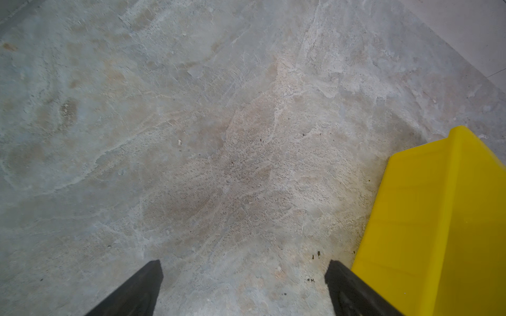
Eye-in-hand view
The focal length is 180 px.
Input: how far do I still have to push forward to be even with the yellow bin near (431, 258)
In meters, please.
Output: 0.030 m
Input: Should the TCP slide left or right to align with the yellow bin?
Output: right
